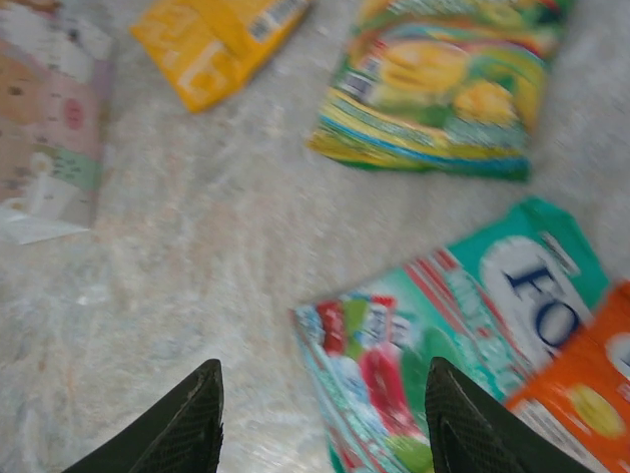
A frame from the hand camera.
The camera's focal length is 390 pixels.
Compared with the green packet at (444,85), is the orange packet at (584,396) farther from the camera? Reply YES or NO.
NO
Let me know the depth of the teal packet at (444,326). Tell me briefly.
Depth: 18.4 cm.
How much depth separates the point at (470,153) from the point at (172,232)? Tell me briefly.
Close to 11.4 cm.
